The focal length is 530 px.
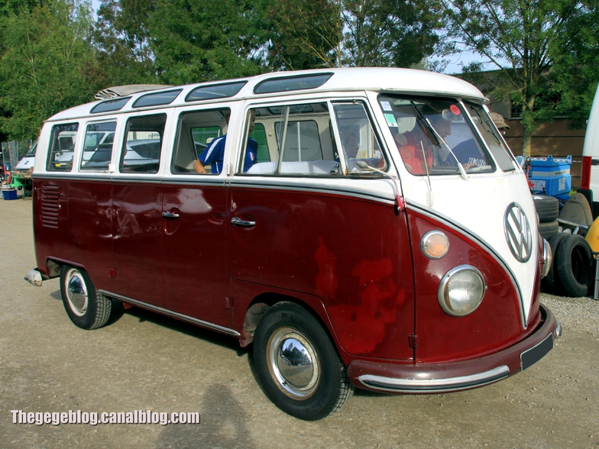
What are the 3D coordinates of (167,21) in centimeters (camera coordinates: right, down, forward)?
(-439, -675, 1768)

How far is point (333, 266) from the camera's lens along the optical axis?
11.2ft

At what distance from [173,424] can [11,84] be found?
2624 centimetres

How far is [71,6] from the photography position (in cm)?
3172

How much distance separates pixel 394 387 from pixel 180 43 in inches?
647

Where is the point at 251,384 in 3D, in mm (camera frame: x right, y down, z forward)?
(-397, 1329, 4416)

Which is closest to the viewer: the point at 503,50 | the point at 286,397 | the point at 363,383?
the point at 363,383

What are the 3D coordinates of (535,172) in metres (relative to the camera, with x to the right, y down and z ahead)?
(4.98, -1.10, 11.22)

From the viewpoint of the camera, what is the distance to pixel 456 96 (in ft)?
12.6

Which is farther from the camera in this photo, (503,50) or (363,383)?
(503,50)

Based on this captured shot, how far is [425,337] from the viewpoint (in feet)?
10.6

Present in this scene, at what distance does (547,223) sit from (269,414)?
4468 millimetres

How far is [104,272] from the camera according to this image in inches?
211

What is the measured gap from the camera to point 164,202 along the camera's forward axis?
4.58m

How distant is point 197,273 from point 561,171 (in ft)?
32.2

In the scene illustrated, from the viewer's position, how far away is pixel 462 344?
3303 millimetres

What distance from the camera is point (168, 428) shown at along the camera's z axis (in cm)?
381

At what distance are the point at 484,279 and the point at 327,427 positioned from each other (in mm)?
1497

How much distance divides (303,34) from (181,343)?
36.7 feet

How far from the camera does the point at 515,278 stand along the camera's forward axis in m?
3.50

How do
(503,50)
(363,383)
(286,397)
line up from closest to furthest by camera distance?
(363,383), (286,397), (503,50)

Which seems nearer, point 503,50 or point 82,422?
point 82,422
